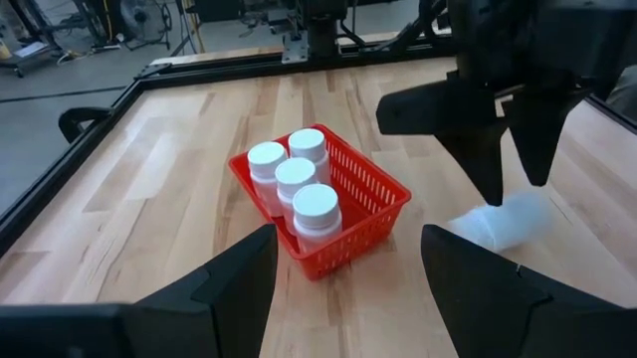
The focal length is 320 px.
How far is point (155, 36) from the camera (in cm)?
350.2
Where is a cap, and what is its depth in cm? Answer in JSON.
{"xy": [315, 202], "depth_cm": 24.9}
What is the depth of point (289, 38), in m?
0.704
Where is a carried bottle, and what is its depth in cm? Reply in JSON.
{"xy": [306, 140], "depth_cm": 31.3}
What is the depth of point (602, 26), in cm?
15.9
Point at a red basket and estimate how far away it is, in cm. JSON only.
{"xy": [372, 195], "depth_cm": 31.1}
